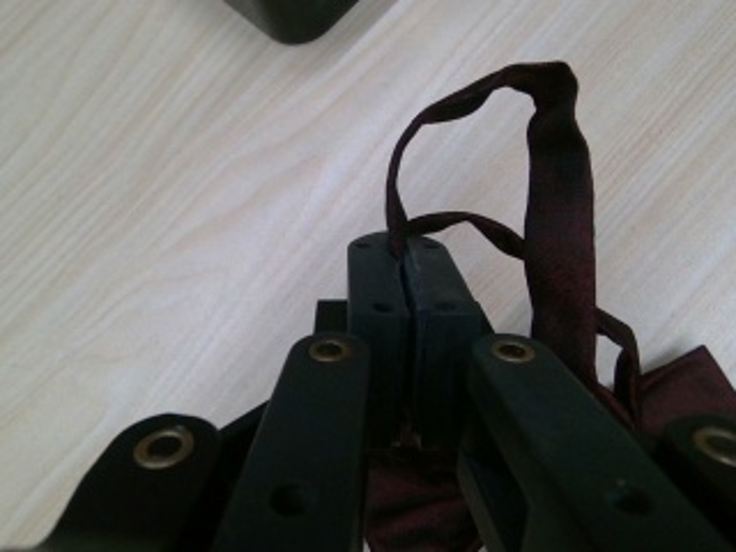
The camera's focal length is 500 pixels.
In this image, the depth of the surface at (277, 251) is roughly 19 cm.
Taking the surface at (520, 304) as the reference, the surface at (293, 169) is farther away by 3 cm.
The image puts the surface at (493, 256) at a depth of 18 cm.
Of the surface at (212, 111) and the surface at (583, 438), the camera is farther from the surface at (212, 111).
